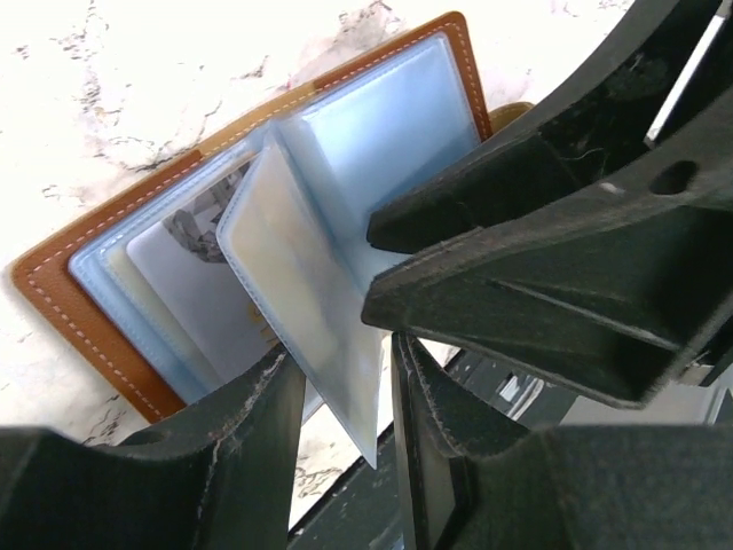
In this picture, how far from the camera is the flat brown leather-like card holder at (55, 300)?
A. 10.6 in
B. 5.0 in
B. 5.0 in
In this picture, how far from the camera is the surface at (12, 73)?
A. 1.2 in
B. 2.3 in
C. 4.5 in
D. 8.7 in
C. 4.5 in
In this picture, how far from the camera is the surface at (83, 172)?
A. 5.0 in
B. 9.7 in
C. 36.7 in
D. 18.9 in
A. 5.0 in
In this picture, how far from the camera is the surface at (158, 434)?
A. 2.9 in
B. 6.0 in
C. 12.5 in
A. 2.9 in
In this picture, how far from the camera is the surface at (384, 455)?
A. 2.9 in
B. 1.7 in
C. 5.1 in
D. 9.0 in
D. 9.0 in
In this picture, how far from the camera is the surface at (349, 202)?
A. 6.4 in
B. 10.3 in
A. 6.4 in
